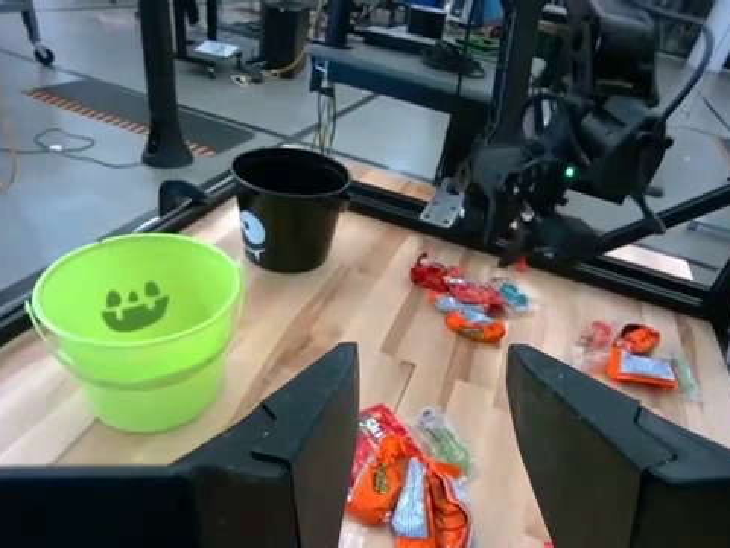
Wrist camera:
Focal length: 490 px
* **depth to the point at (604, 410) (centimeters):** 7.2
* **proximity winner the point at (180, 66) vs the point at (268, 495):** point at (268, 495)
* **the point at (621, 288) range from camera (centimeters):** 69.5
* **the point at (642, 107) z-depth (centimeters):** 42.6
* **line length the point at (621, 288) to the point at (262, 107) (centimeters):** 347.5
* **Euclidean the point at (180, 66)–the point at (545, 396) (centimeters):** 475.3
